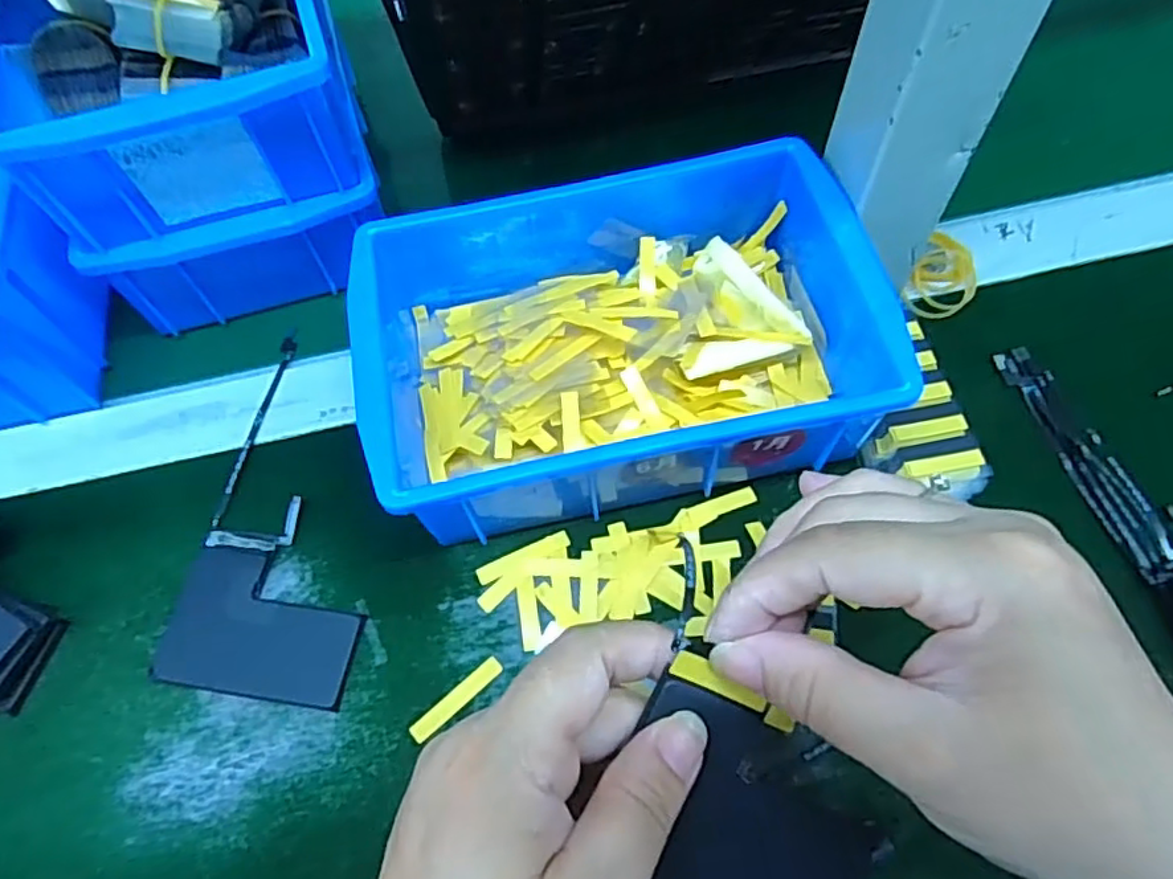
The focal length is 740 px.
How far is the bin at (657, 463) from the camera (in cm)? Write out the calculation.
Endpoints: (354, 406), (895, 289)
Real size ≈ 23.6 cm
Size in the image = √((895 - 354)² + (406 - 289)²) = 554 px
Distance = focal length × real size / size in the image = 740 × 23.6 / 554 = 31.5 cm
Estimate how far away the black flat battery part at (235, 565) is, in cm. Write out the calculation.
Endpoints: (292, 340), (153, 678)
Real size ≈ 15.8 cm
Size in the image = √((292 - 153)² + (678 - 340)²) = 365 px
Distance = focal length × real size / size in the image = 740 × 15.8 / 365 = 32.0 cm
